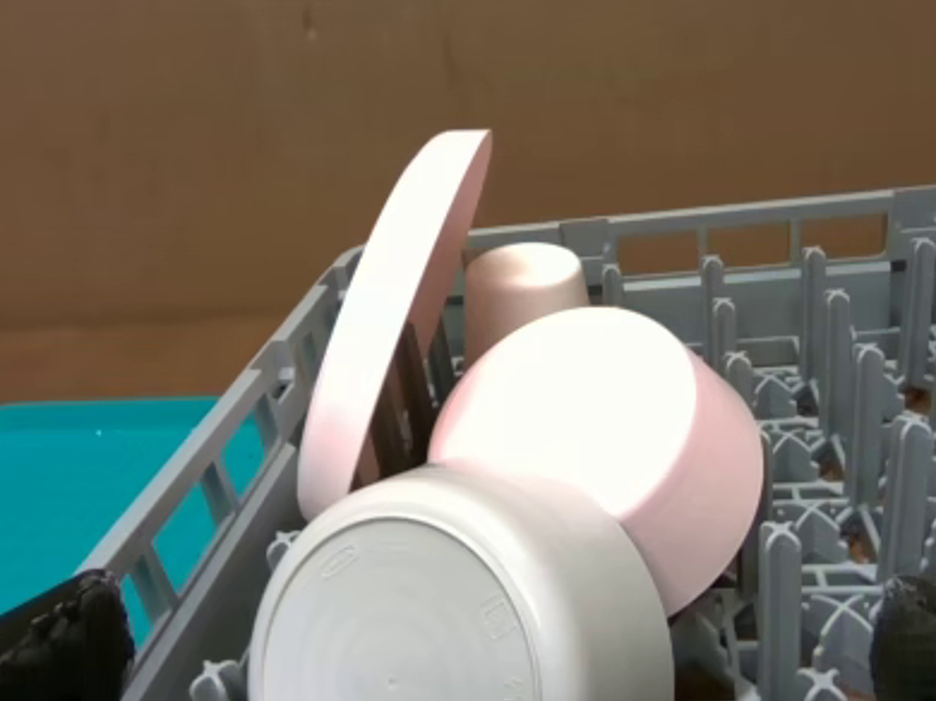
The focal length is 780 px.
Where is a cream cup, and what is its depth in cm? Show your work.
Position in the image: (526, 298)
Edge pixels: (465, 314), (576, 257)
Apparent size = √((576 − 465)² + (314 − 257)²) = 125 px
Physical size ≈ 6.0 cm
Depth = focal length × physical size / apparent size = 780 × 6.0 / 125 = 37.4 cm
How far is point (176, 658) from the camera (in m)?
0.27
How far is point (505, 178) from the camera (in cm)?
59.9
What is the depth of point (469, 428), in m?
0.26
